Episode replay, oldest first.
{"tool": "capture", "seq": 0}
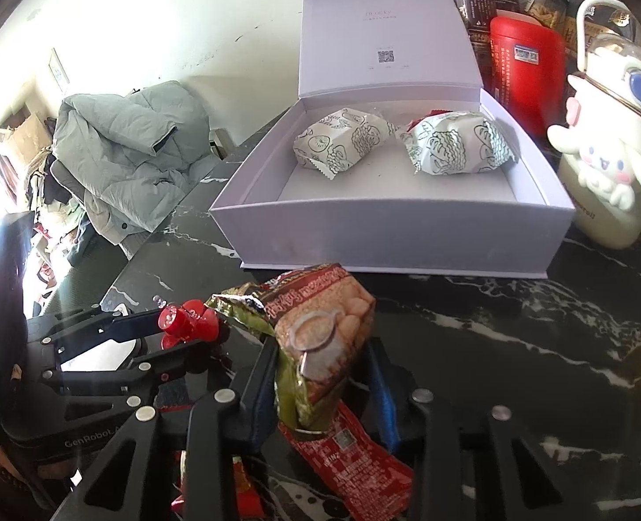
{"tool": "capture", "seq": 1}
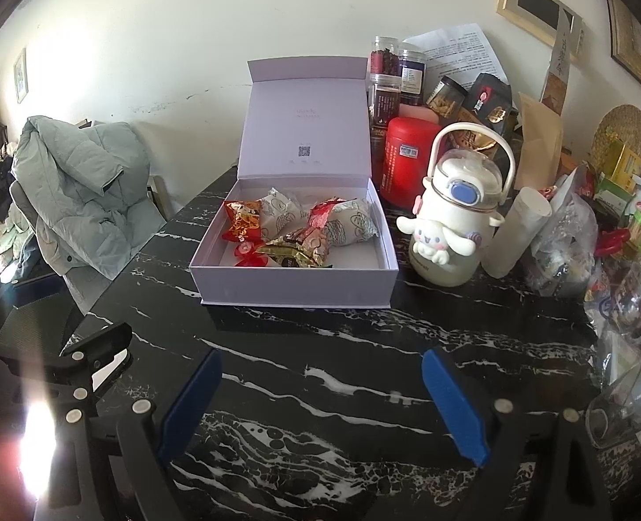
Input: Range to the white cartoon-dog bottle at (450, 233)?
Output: 253 millimeters.
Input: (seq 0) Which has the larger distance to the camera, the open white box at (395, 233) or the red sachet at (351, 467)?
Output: The open white box.
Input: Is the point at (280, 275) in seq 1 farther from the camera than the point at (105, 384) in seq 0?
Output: Yes.
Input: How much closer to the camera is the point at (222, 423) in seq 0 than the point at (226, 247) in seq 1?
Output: 314 millimeters.
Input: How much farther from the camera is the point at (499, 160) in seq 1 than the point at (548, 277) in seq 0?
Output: 189 millimeters.
